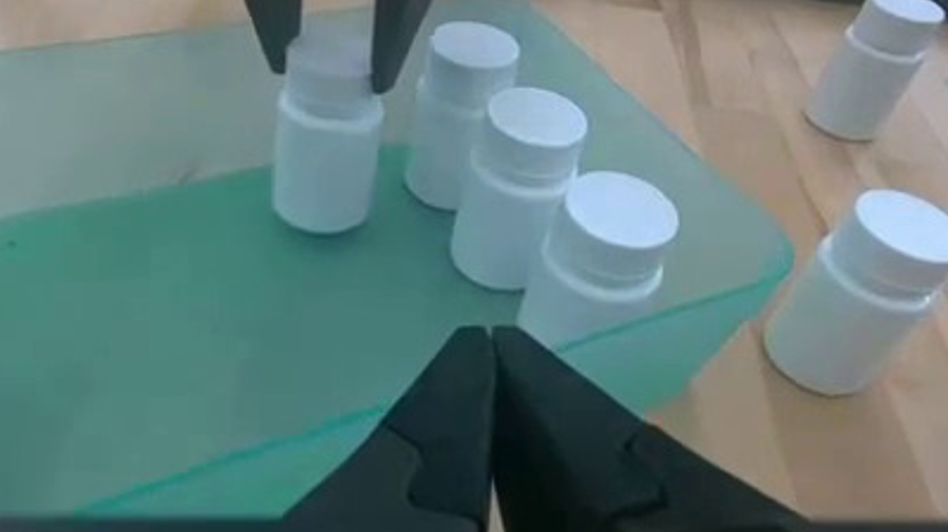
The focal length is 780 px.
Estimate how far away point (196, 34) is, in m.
0.29
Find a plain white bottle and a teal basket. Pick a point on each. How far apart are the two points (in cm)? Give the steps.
Plain white bottle: at (861, 298), depth: about 25.8 cm
Teal basket: at (143, 352), depth: about 26.6 cm
Offset across the image: about 24.3 cm
Depth offset = 26.6 - 25.8 = 0.8 cm
Straight-line distance = sqrt(offset across the image^2 + depth offset^2) = sqrt(24.3^2 + 0.8^2) = 24.3 cm
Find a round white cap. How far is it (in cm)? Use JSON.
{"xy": [899, 241], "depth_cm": 24.8}
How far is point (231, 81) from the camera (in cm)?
31.4
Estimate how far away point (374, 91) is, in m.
0.28
